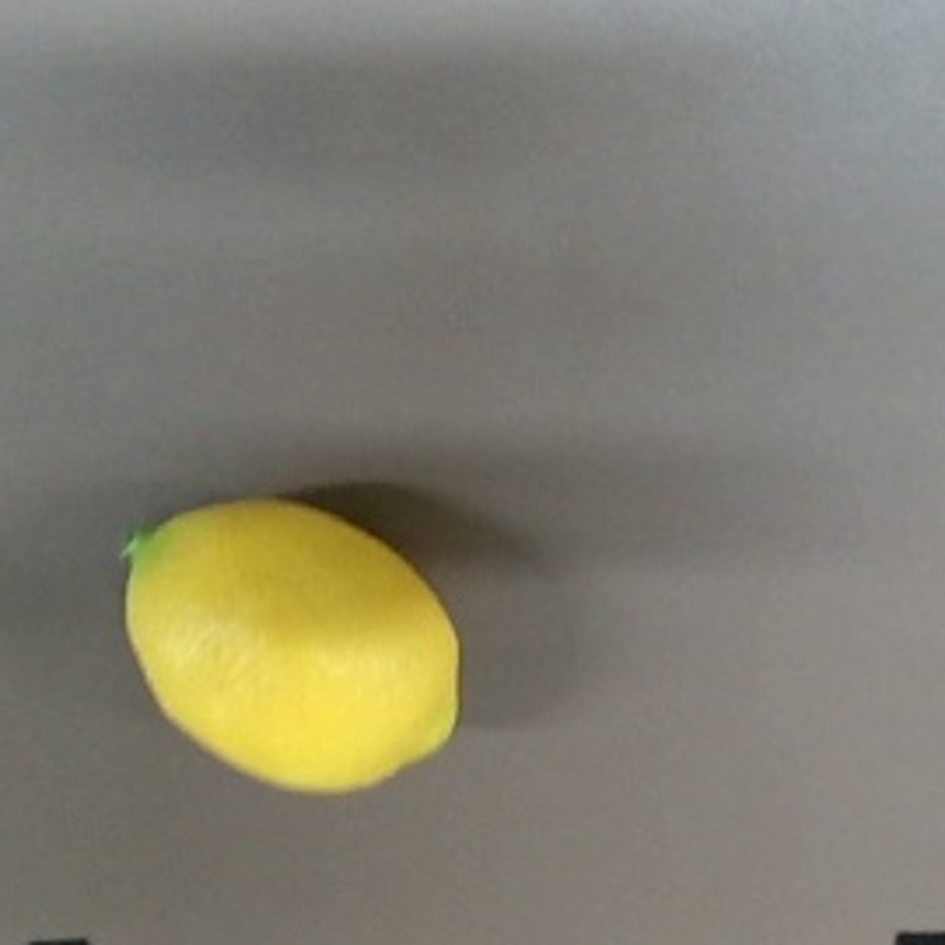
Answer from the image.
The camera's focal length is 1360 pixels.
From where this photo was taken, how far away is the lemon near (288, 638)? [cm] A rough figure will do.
31 cm
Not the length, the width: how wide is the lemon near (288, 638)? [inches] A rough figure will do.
3 in
